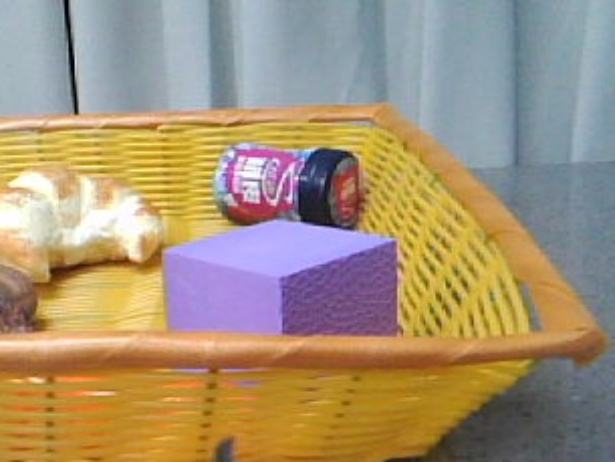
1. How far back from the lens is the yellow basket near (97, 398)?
27cm
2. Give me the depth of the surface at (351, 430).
30cm
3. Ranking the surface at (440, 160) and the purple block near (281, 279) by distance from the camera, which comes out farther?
the surface at (440, 160)
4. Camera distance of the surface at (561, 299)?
30cm
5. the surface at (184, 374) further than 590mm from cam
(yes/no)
no
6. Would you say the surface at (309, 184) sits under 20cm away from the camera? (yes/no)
no
